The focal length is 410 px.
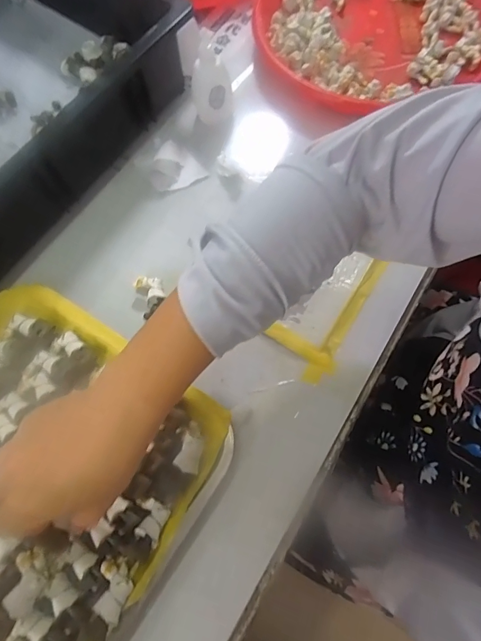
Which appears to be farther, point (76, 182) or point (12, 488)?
point (76, 182)

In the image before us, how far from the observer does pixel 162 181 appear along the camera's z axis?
45.4 cm

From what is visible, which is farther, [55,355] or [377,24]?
[377,24]

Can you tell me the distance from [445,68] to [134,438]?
50.1cm

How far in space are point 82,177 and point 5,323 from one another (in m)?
0.18

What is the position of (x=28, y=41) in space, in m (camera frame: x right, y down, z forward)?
(-0.264, -0.351, 0.522)

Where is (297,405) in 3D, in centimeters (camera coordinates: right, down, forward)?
(5.2, 7.5, 36.4)

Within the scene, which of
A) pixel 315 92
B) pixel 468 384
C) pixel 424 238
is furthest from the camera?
pixel 315 92

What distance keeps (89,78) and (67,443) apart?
43.8 centimetres

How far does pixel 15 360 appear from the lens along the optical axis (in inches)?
14.42

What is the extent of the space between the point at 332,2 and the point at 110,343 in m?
0.50

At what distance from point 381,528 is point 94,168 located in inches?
18.60

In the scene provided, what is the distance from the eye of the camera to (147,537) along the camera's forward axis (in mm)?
298

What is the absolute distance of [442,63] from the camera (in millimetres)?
458

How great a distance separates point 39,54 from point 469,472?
0.64 m

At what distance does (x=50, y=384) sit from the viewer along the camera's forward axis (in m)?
0.35

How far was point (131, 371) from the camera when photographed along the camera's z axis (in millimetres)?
243

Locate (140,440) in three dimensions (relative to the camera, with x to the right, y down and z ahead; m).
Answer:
(-0.057, 0.069, 0.244)

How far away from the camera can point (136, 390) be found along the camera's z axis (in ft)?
0.79

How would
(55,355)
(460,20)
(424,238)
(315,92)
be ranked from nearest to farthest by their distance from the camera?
(424,238) → (55,355) → (315,92) → (460,20)

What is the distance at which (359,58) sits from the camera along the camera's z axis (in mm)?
482

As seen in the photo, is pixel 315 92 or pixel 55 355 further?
pixel 315 92

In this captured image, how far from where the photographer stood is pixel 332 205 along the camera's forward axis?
0.23m
